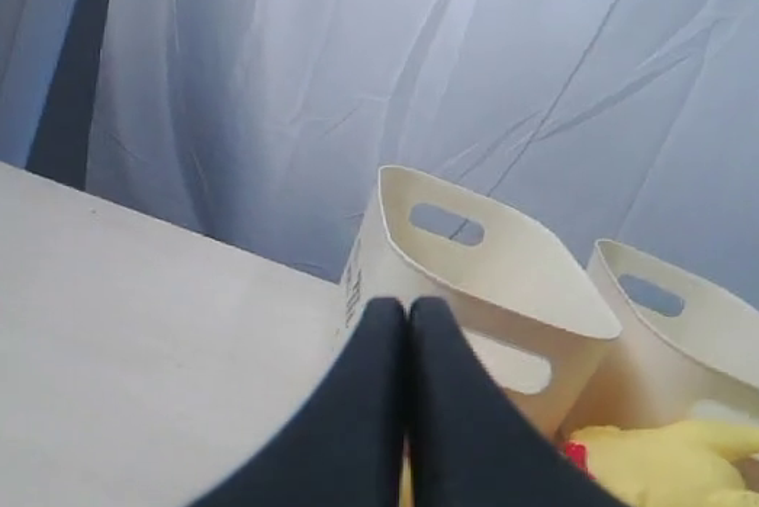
How far to the left or right of where the gripper is pointing is the rubber chicken at (675, 472) (centimetres)? -> 16.9 right
In the gripper's frame of reference, is the rubber chicken at (675, 472) up or down from the jaws' axis, and how much (centimetres)? -> 27.1 down
How far in front of the end effector tip, along its axis, is the rubber chicken at (675, 472) (centimetres)? -> 25.2
